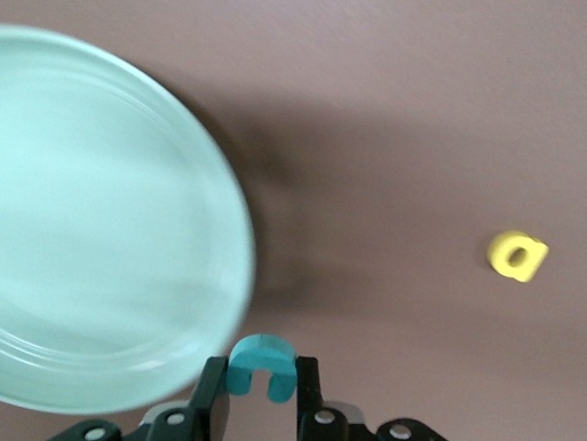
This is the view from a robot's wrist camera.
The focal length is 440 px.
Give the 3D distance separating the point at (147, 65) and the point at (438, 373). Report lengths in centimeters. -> 23.4 cm
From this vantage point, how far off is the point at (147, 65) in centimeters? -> 20.4 cm
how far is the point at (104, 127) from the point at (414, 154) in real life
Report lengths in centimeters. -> 15.1 cm
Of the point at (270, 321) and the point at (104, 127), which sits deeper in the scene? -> The point at (270, 321)
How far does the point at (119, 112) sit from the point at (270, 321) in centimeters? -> 13.6 cm
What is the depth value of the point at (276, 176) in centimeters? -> 22.3 cm
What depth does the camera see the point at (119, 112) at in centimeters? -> 20.6 cm
